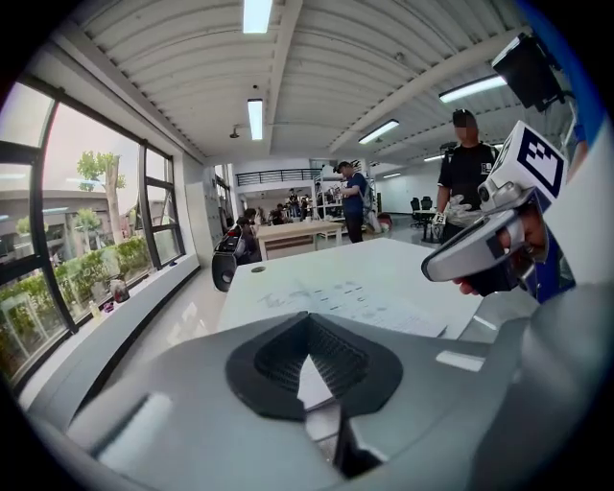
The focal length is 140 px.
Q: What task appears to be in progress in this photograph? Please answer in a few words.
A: Operating or demonstrating hand-held grippers
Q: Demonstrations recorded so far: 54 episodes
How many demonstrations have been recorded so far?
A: 54 episodes
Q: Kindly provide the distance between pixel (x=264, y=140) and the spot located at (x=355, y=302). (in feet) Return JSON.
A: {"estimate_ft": 13.1}
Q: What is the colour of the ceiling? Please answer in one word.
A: White
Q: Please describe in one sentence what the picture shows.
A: A fisheye view from a gripper shows a white table with printed markings, another device bearing a black-and-white square marker on the right, and several people in a bright room with large windows on the left.
